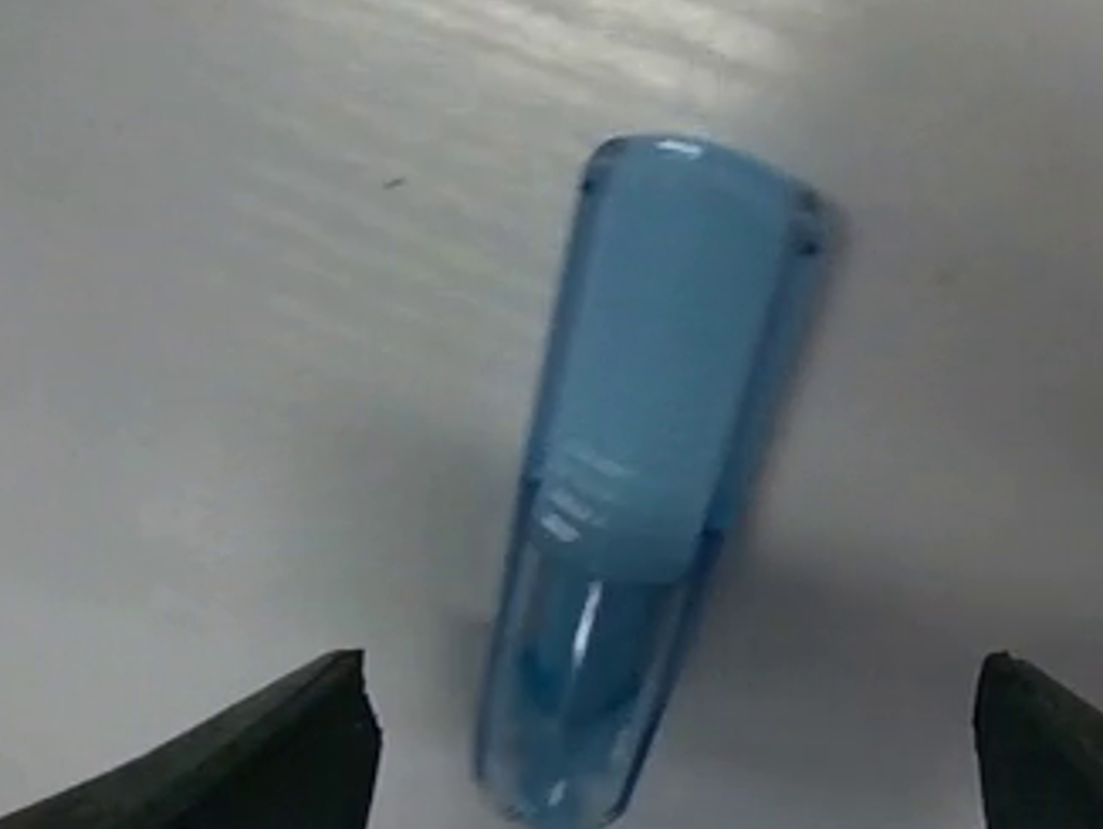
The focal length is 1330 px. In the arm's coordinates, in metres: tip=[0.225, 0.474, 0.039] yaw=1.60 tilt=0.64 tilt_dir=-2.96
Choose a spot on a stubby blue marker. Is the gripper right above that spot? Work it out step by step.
Stubby blue marker: at (634, 478)
Going straight down, the gripper lands at: (683, 661)
Gap right in the image: about -0.004 m
Gap up in the image: about 0.023 m
Image right, in the arm's axes = (cos(yaw), sin(yaw)) = (cos(1.60), sin(1.60)) = (-0.029, 1.000)
Image up, in the arm's axes = (-sin(yaw), cos(yaw)) = (-1.000, -0.029)
Move = gap right * image right + gap up * image up = -0.004 * (-0.029, 1.000) + 0.023 * (-1.000, -0.029) = (-0.023, -0.005) m
Target = tip + move = (0.225, 0.474) + (-0.023, -0.005) = (0.202, 0.469) m
Distance to move = sqrt((-0.023)^2 + (-0.005)^2) = 0.024 m
Lined up (within 0.02 m)? 0.024 >= 0.02, so no
